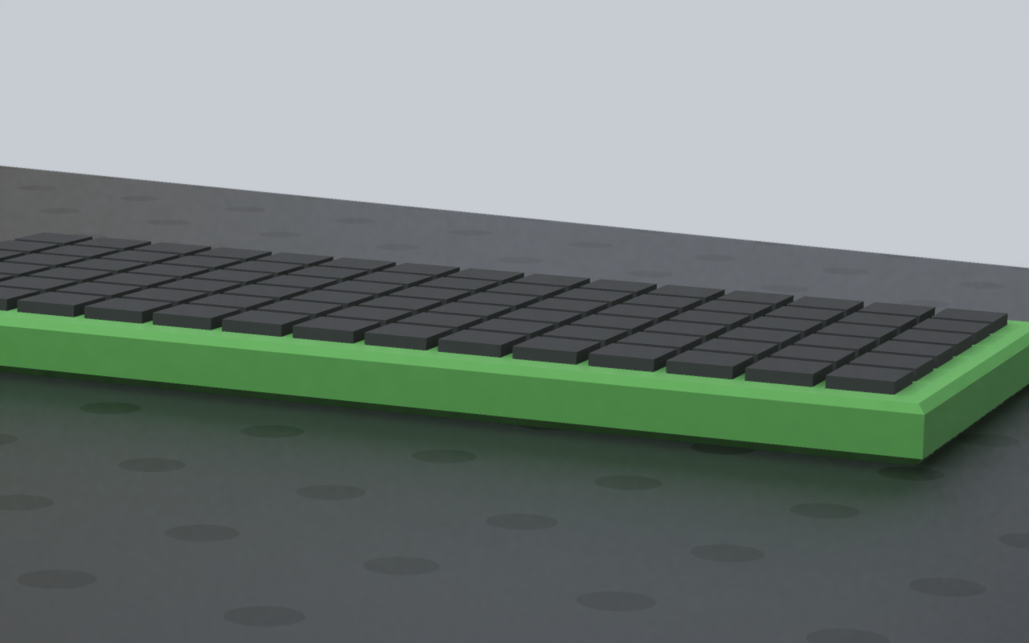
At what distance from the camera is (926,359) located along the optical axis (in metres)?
0.735

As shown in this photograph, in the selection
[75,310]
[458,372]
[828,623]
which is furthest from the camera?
[75,310]

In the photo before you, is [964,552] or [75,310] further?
[75,310]

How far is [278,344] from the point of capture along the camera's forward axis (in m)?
0.753

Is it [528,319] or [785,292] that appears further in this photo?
[785,292]

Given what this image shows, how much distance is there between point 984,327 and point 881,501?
0.134m

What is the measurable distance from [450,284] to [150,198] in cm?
32.1

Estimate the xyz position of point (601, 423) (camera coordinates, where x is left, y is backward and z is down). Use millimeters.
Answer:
(-20, -723, 23)

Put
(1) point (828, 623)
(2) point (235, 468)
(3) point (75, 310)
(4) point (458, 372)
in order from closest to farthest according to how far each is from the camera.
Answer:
1. (1) point (828, 623)
2. (2) point (235, 468)
3. (4) point (458, 372)
4. (3) point (75, 310)

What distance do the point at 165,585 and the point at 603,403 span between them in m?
0.172

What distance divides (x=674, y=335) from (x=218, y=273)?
14.3 cm

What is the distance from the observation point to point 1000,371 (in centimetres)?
76.2

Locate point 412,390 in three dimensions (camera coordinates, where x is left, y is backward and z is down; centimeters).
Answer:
(2.4, -74.0, 1.6)

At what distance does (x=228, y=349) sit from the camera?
2.481 feet

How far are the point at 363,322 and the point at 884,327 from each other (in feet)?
0.422

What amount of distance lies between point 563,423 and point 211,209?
15.67 inches

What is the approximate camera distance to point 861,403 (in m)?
0.700

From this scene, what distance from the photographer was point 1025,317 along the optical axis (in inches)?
35.87

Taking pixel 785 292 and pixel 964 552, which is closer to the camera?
pixel 964 552

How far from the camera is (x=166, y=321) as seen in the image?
772 mm

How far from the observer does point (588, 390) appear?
2.373ft

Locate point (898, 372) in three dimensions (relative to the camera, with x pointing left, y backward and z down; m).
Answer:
(-0.087, -0.717, 0.012)

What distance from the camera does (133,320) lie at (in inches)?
30.54
